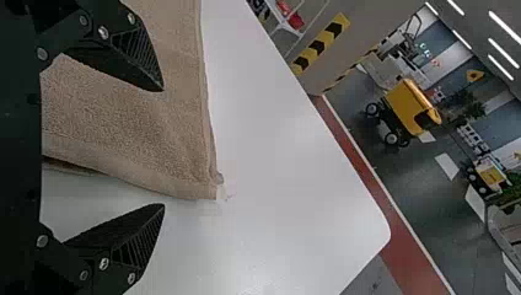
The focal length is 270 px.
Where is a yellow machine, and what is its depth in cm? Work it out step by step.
Position in the image: (406, 111)
Endpoints: (388, 92), (417, 135)
Apparent size = sqrt((417 - 388)^2 + (135 - 92)^2) = 52 px
True size ≈ 71.7 cm
Distance from the camera = focal length * true size / apparent size = 270 * 71.7 / 52 = 372.3 cm
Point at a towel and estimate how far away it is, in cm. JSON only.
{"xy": [129, 132], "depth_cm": 22.8}
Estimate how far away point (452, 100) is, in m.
11.298
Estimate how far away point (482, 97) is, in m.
10.861
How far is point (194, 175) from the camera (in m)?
0.245
